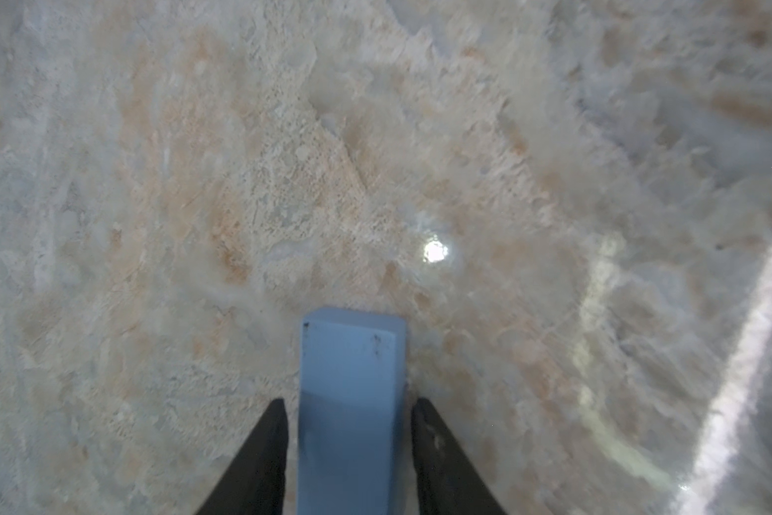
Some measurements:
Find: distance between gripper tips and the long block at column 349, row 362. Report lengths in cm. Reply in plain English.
roughly 1.6 cm

